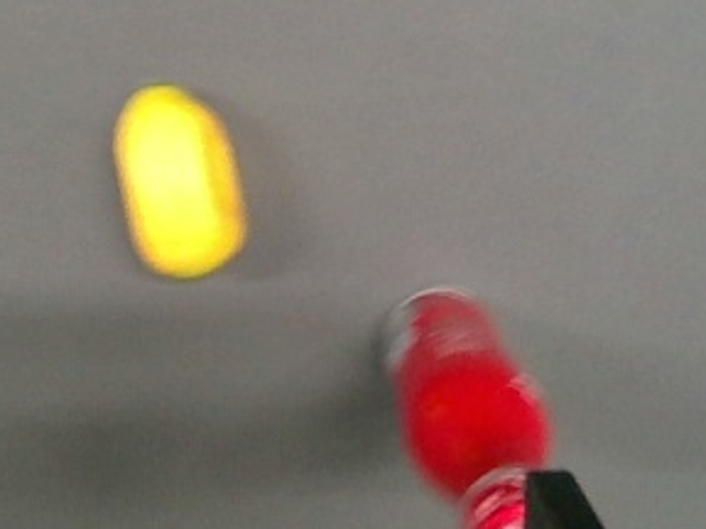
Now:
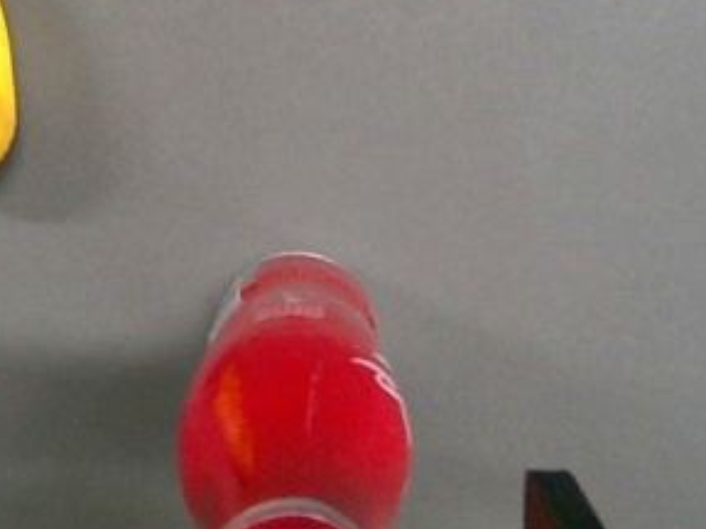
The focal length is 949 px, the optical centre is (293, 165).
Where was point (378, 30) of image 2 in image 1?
[487, 128]
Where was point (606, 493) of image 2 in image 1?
[667, 440]
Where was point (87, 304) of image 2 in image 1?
[293, 334]
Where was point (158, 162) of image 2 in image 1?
[336, 233]
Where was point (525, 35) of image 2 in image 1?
[592, 123]
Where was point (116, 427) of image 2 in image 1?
[318, 417]
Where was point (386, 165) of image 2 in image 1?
[497, 222]
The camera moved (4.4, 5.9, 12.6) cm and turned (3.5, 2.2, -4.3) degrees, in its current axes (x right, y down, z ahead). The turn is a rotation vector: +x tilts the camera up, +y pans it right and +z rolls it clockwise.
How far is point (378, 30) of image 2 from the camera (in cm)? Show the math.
Same point in image 1: (487, 128)
Lens distortion: small
Without the rotation = (487, 128) rotated by (-3.5, -2.2, 4.3) degrees = (449, 199)
Parallax in y = 199 - 30 = 169 px
Pixels from centre = 199 - 165 = 34 px
Depth = (focal length · move down - pixels from centre · move ahead) / parallax = (949 · 5.9 - 34 · 12.6) / 169 = (5599.1 - 428.4) / 169 = 5170.7 / 169 = 30.6 cm
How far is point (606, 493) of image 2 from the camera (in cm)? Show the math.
Same point in image 1: (667, 440)
Lens distortion: small
Without the rotation = (667, 440) rotated by (-3.5, -2.2, 4.3) degrees = (609, 526)
Parallax in y = 526 - 493 = 33 px
Pixels from centre = 526 - 165 = 361 px
Depth = (focal length · move down - pixels from centre · move ahead) / parallax = (949 · 5.9 - 361 · 12.6) / 33 = (5599.1 - 4548.6) / 33 = 1050.5 / 33 = 31.8 cm
